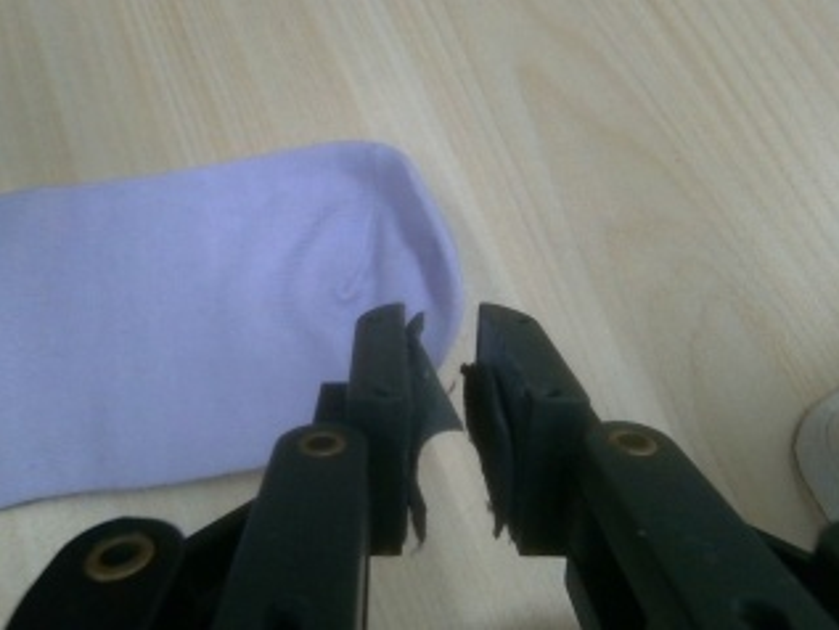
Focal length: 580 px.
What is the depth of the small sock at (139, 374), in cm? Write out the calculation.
Real size ≈ 8.3 cm
Endpoints: (122, 181), (149, 484)
Size in the image = √((149 − 122)² + (484 − 181)²) = 304 px
Depth = focal length × real size / size in the image = 580 × 8.3 / 304 = 15.8 cm
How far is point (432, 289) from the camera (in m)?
0.155
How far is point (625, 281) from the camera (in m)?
0.158
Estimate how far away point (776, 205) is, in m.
0.166
